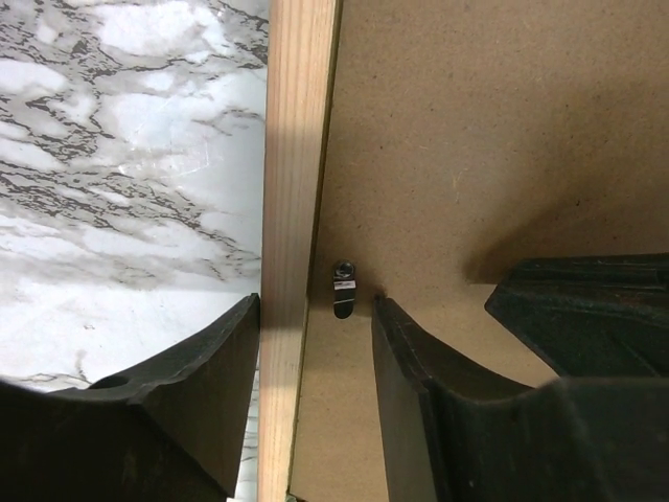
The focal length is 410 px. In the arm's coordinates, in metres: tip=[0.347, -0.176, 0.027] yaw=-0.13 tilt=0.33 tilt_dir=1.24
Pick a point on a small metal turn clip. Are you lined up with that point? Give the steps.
Small metal turn clip: pixel (345, 269)
Where the gripper would land: (319, 305)
Offset right in the picture ≈ 0.010 m
Offset up in the picture ≈ 0.016 m
Picture right, in the arm's axes = (cos(yaw), sin(yaw)) = (cos(-0.13), sin(-0.13)) = (0.992, -0.130)
Picture up, in the arm's axes = (-sin(yaw), cos(yaw)) = (0.130, 0.992)
Move = offset right × picture right + offset up × picture up = 0.010 × (0.992, -0.130) + 0.016 × (0.130, 0.992) = (0.012, 0.015) m
Target = tip + move = (0.347, -0.176) + (0.012, 0.015) = (0.359, -0.161) m
Length of the move = √(0.012² + 0.015²) = 0.019 m
Lined up (within 0.02 m)? 0.019 < 0.02, so yes
